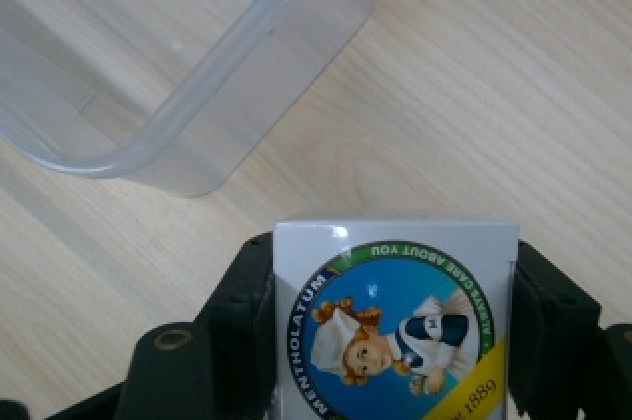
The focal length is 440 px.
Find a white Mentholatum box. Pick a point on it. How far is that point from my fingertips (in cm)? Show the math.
Where the fingertips would meet: at (380, 263), depth ≈ 11.2 cm
White Mentholatum box: at (395, 283), depth ≈ 8.0 cm
Ahead = object depth − fingertip depth = 8.0 − 11.2 = -3.2 cm
Right of the fingertips ≈ 0.0 cm
Down from the fingertips ≈ 0.2 cm
Straight-line distance = √(ahead² + right² + down²) = √((-3.2)² + 0.0² + 0.2²) = 3.2 cm
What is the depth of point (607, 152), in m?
0.248
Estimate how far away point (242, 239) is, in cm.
24.9
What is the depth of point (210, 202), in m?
0.250
